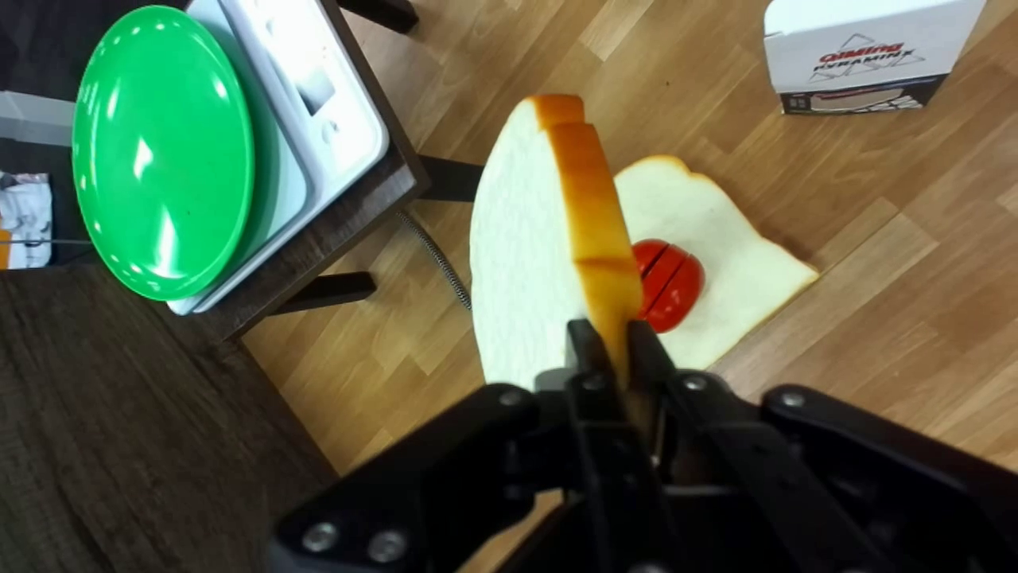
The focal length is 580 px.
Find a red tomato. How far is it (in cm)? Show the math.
Location: (670, 267)
Endpoints: (667, 243), (675, 327)
Span in pixels = sqrt((675 - 667)^2 + (327 - 243)^2) = 84 px
True span ≈ 5.0 cm
Distance = focal length * true span / span in pixels = 580 * 5.0 / 84 = 34.5 cm
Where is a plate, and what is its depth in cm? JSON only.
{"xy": [164, 144], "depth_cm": 35.4}
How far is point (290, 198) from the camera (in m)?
0.325
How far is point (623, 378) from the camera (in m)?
0.158
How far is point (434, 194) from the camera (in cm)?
37.7
